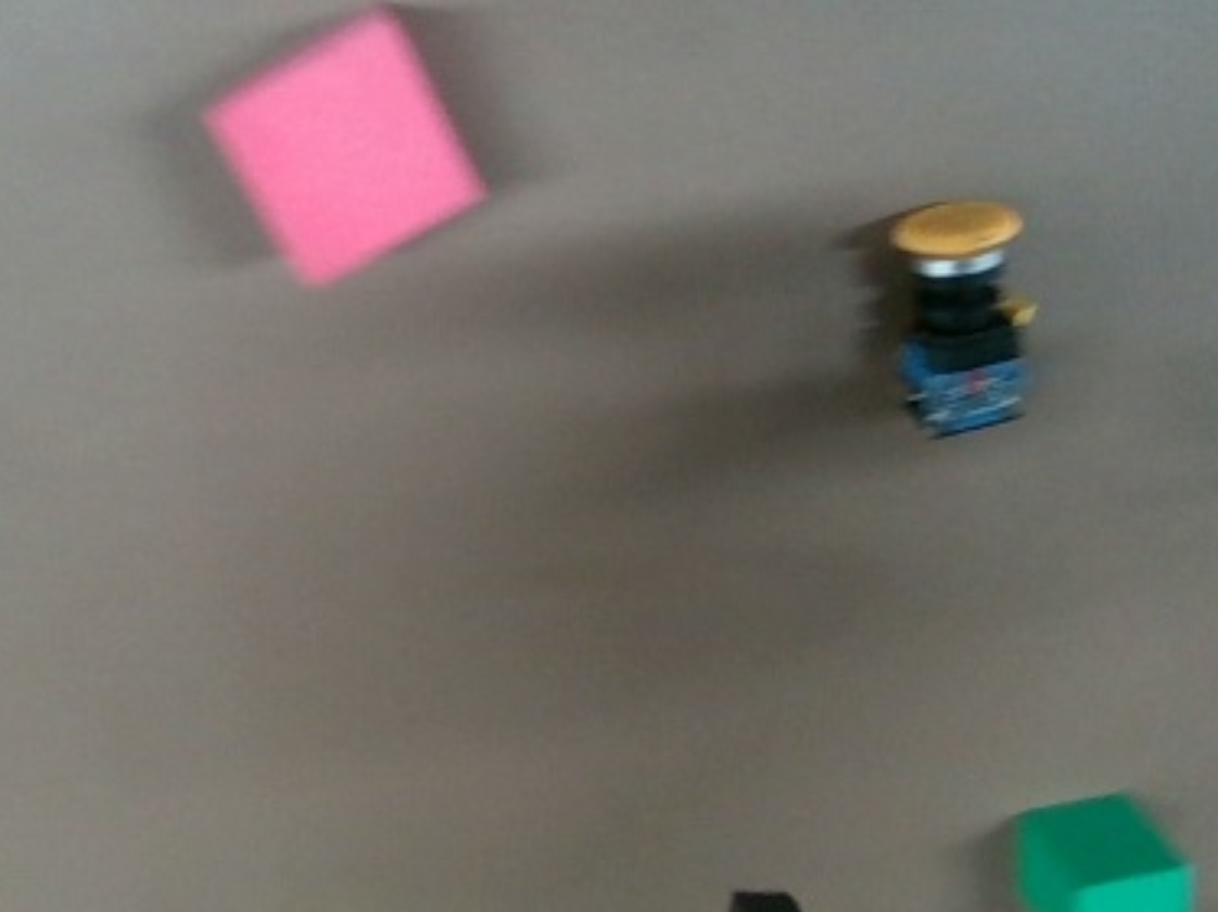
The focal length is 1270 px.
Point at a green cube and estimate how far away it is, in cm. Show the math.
Location: (1102, 877)
Endpoints: (1025, 897), (1188, 867)
Apparent size = √((1188 - 1025)² + (897 - 867)²) = 166 px
Physical size ≈ 6.9 cm
Distance = focal length × physical size / apparent size = 1270 × 6.9 / 166 = 52.8 cm
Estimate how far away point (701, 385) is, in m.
0.47
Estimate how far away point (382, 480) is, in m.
0.48
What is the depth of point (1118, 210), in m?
0.46
